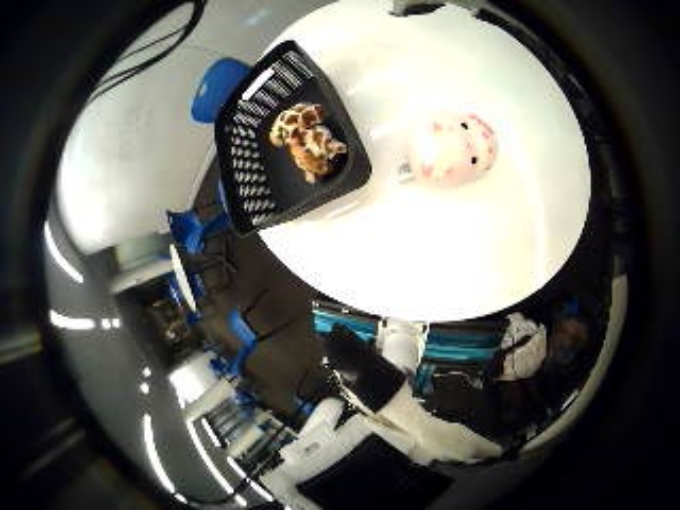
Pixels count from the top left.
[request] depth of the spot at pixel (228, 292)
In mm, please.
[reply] 2526 mm
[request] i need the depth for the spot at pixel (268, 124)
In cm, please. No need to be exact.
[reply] 36 cm
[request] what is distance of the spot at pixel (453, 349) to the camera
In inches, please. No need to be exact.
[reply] 13 in
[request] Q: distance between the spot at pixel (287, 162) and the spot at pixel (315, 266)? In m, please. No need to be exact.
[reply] 0.27 m
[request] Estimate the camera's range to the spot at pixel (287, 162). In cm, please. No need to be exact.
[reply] 36 cm
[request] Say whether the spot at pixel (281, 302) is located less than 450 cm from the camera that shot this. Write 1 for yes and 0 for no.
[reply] 1
